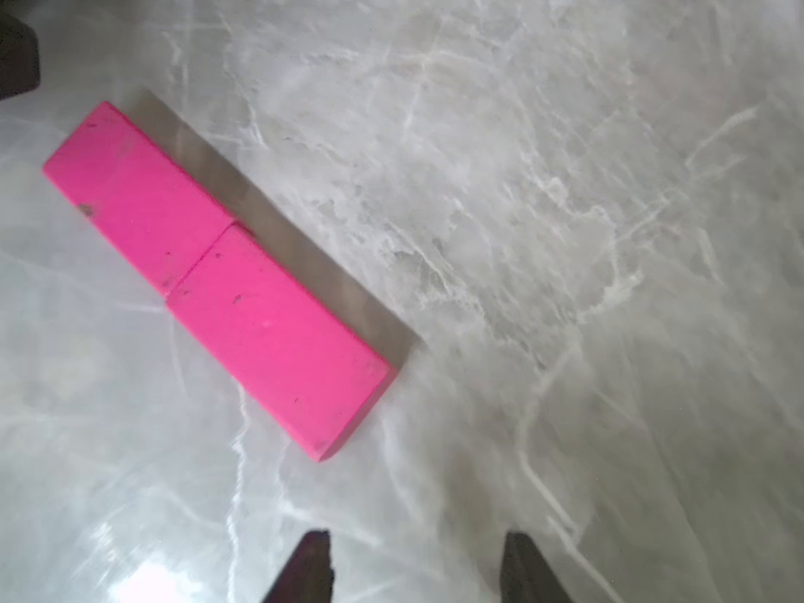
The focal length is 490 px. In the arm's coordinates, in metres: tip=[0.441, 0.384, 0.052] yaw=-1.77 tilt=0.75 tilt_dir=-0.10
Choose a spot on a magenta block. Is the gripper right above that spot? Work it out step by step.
Magenta block: at (291, 352)
Spot straight below the gripper: (431, 527)
Offset right in the image ~ -0.036 m
Offset up in the image ~ 0.041 m
Image right, in the arm's axes = (cos(yaw), sin(yaw)) = (cos(-1.77), sin(-1.77)) = (-0.198, -0.980)
Image up, in the arm's axes = (-sin(yaw), cos(yaw)) = (0.980, -0.198)
Move = offset right * image right + offset up * image up = -0.036 * (-0.198, -0.980) + 0.041 * (0.980, -0.198) = (0.047, 0.027) m
Target = tip + move = (0.441, 0.384) + (0.047, 0.027) = (0.488, 0.411) m
Distance to move = sqrt(0.047**2 + 0.027**2) = 0.054 m
Lined up (within 0.02 m)? 0.054 >= 0.02, so no
